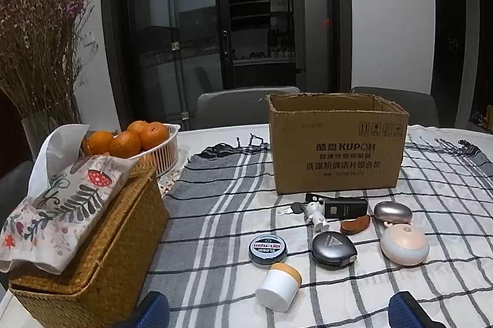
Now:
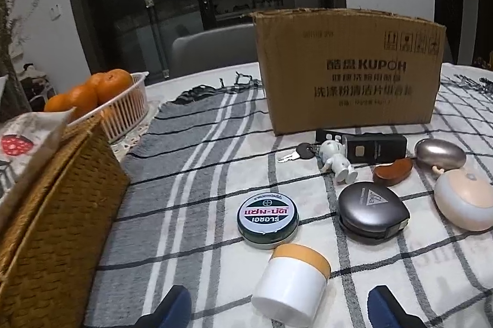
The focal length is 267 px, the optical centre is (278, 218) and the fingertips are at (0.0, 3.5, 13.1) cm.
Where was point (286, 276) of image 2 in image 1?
[277, 279]
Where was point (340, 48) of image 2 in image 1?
[326, 135]
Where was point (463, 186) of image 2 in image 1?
[401, 235]
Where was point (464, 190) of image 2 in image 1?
[402, 238]
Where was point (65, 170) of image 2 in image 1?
[136, 203]
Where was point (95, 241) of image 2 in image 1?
[148, 254]
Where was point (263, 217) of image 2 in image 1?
[265, 249]
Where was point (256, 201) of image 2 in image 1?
[261, 239]
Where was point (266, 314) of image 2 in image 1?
[263, 303]
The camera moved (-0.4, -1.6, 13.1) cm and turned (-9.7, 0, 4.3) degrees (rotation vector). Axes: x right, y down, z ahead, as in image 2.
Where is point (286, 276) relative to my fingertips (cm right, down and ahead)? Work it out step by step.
Match in image 1: (277, 279)
Lens distortion: small
Corrected for the turn = (277, 279) rotated by (9.7, 0, -4.3) degrees = (280, 233)
Parallax in y = 233 - 276 = -43 px
Pixels from centre = 233 - 218 = 15 px
Depth = (focal length * move down - pixels from centre * move ahead) / parallax = (267 * (-1.6) - 15 * 13.1) / (-43) = (-427.2 - 196.5) / (-43) = -623.7 / (-43) = 14.5 cm
Right of the camera = (x - centre x) * depth / focal length = (286 - 278) * 14.5 / 267 = 0.4 cm
Down from the camera = (y - centre y) * depth / focal length = (276 - 218) * 14.5 / 267 = 3.1 cm
From the fingertips = (right, down, depth) - fingertips = (0.4, 3.1, 14.5) - (0.0, 3.5, 13.1) = (0.4, -0.4, 1.4) cm
Would closing now pinch that exact spot? maybe
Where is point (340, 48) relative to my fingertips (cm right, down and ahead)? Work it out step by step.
Match in image 1: (326, 135)
Lens distortion: too large to triangulate
Depth by eye: about 23.6 cm
Right of the camera: about 6.7 cm
Down from the camera: about -18.2 cm
From the fingertips = (right, down, depth) - fingertips = (6.7, -18.2, 23.6) - (0.0, 3.5, 13.1) = (6.7, -21.7, 10.5) cm
Would closing now pinch that exact spot? no
